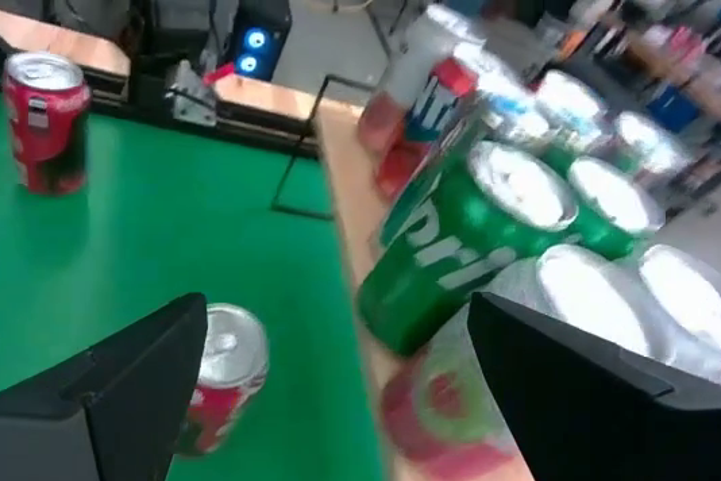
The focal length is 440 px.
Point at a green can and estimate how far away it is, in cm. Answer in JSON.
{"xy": [493, 215], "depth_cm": 18.9}
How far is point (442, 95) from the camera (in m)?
0.298
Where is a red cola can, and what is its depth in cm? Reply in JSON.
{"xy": [46, 92], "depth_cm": 34.8}
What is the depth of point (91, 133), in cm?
50.5
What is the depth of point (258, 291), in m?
0.445
